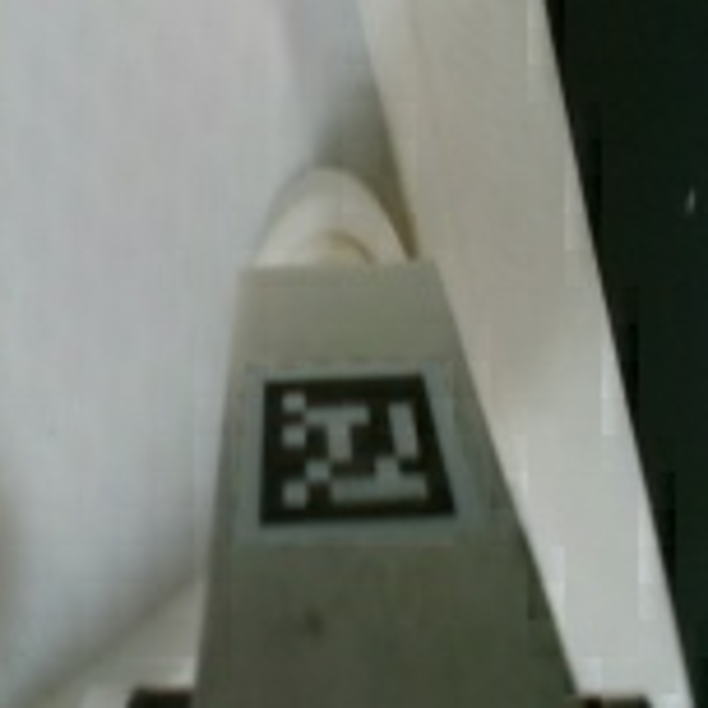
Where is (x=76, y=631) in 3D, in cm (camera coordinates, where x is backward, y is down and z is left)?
(-15.8, 3.4, 6.1)

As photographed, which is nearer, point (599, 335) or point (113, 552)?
point (599, 335)

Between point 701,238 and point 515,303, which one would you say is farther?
point 701,238

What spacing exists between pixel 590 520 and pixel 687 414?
0.041m

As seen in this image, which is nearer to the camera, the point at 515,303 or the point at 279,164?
the point at 515,303

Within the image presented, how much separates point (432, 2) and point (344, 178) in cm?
3.3

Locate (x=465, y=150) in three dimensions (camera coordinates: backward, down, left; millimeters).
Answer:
(-125, -19, -19)

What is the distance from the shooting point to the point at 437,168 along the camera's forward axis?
12.5cm

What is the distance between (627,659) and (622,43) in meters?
0.068

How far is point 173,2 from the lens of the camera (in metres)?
0.144

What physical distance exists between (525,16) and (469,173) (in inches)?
0.66

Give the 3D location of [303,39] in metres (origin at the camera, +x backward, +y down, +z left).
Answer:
(-0.146, -0.035, 0.010)

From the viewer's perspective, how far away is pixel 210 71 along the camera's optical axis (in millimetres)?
146

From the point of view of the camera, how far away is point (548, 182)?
126 millimetres

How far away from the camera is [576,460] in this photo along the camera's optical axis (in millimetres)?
132

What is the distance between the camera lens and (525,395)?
130 mm

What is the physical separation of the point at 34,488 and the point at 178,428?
0.105 feet

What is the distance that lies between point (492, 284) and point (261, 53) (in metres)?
0.054

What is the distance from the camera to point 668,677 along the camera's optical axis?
0.139 m

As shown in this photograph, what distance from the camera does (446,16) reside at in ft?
0.400

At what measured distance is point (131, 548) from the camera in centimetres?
15.7
